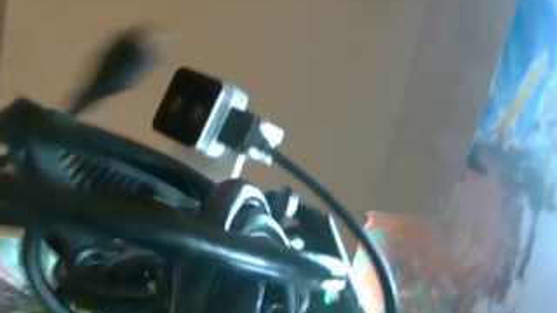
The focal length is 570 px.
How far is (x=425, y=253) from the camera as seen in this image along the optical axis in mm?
2734

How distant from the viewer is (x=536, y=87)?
2.560m

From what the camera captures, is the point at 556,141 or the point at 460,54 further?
the point at 556,141

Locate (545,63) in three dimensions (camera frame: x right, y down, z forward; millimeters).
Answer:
(1126, -400, 2533)

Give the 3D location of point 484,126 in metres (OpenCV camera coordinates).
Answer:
(0.889, -0.136, 2.583)

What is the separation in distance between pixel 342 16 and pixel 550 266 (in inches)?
92.94

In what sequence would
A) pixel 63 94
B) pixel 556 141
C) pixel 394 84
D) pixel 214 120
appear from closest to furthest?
pixel 214 120, pixel 63 94, pixel 394 84, pixel 556 141

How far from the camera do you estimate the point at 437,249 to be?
2.735 m

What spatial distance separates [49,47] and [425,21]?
591 millimetres

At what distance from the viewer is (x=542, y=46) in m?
2.512

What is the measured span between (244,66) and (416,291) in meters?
2.167

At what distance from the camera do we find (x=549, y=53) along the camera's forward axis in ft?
8.276

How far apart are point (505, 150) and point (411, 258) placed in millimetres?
641

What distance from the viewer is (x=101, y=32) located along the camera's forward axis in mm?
850

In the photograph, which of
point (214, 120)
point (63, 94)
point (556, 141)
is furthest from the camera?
point (556, 141)

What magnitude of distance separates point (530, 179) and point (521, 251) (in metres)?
0.349

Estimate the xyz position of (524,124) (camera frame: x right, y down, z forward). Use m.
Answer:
(1.064, -0.144, 2.600)

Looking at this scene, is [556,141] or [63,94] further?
[556,141]

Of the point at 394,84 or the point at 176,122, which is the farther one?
the point at 394,84

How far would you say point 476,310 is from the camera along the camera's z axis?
285.0 centimetres

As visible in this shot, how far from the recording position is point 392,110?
0.945 meters

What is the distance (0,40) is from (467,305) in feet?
8.417

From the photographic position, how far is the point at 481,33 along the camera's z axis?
36.28 inches
